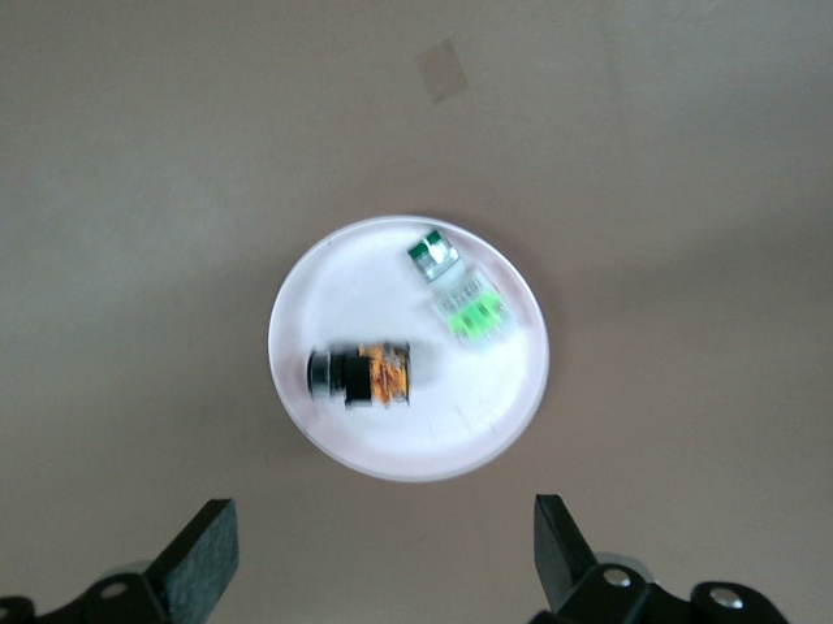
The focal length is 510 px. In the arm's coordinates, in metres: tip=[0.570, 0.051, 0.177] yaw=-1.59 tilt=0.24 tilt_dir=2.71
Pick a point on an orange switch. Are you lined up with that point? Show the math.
Orange switch: pixel (362, 376)
Where the gripper would land: (431, 326)
Gap right in the image: about -0.043 m
Gap up in the image: about -0.026 m
Image right, in the arm's axes = (cos(yaw), sin(yaw)) = (cos(-1.59), sin(-1.59)) = (-0.019, -1.000)
Image up, in the arm's axes = (-sin(yaw), cos(yaw)) = (1.000, -0.019)
Move = gap right * image right + gap up * image up = -0.043 * (-0.019, -1.000) + (-0.026) * (1.000, -0.019) = (-0.025, 0.043) m
Goal = tip + move = (0.570, 0.051) + (-0.025, 0.043) = (0.545, 0.094) m
Distance to move = sqrt((-0.025)^2 + 0.043^2) = 0.050 m
Lined up (within 0.02 m)? 0.050 >= 0.02, so no
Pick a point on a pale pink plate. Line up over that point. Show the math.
Pale pink plate: pixel (423, 441)
Where the gripper would land: (431, 326)
Gap right in the image: about -0.006 m
Gap up in the image: about -0.087 m
Image right, in the arm's axes = (cos(yaw), sin(yaw)) = (cos(-1.59), sin(-1.59)) = (-0.019, -1.000)
Image up, in the arm's axes = (-sin(yaw), cos(yaw)) = (1.000, -0.019)
Move = gap right * image right + gap up * image up = -0.006 * (-0.019, -1.000) + (-0.087) * (1.000, -0.019) = (-0.087, 0.008) m
Goal = tip + move = (0.570, 0.051) + (-0.087, 0.008) = (0.483, 0.059) m
Distance to move = sqrt((-0.087)^2 + 0.008^2) = 0.087 m
Already lined up (within 0.02 m)? 0.087 >= 0.02, so no
